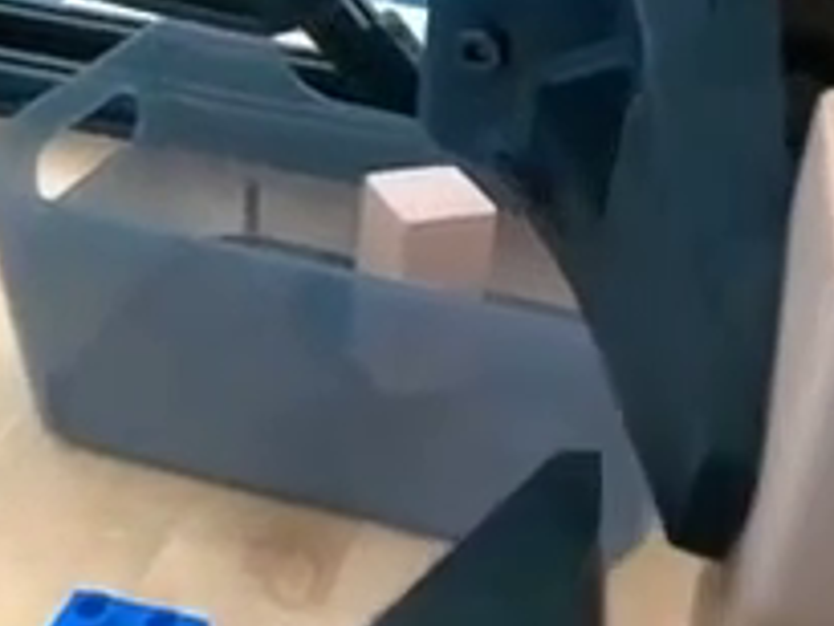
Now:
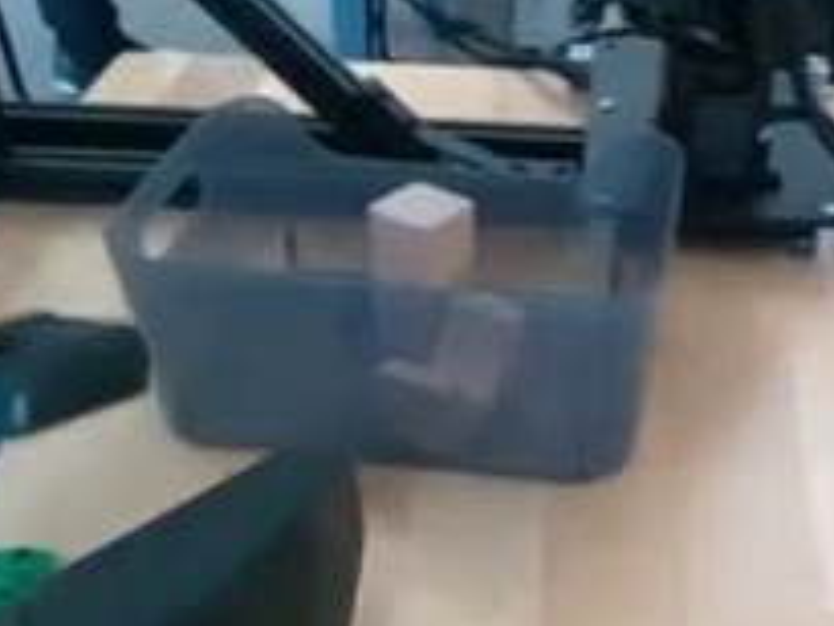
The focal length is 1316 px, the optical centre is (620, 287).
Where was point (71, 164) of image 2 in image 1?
[15, 70]
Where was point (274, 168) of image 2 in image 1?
[249, 106]
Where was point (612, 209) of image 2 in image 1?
hidden
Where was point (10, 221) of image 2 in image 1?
out of view
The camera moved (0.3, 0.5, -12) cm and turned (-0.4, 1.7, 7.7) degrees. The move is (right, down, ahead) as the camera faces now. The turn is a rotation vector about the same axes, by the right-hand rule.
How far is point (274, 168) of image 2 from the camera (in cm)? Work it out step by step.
In image 1: (249, 106)
Lens distortion: small
Corrected for the turn = (249, 106) rotated by (0.4, -1.7, -7.7) degrees = (184, 149)
Shift in x = 184 − 274 = -90 px
Pixels from centre = 184 − 620 = -436 px
Depth = (focal length × move right − pixels from centre × move ahead) / shift = (1316 × 0.3 − (-436) × (-12)) / (-90) = (394.8 − 5232) / (-90) = -4837.2 / (-90) = 53.7 cm
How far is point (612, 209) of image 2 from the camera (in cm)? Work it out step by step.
In image 1: hidden, so can't triangulate
Depth ≈ 54.0 cm
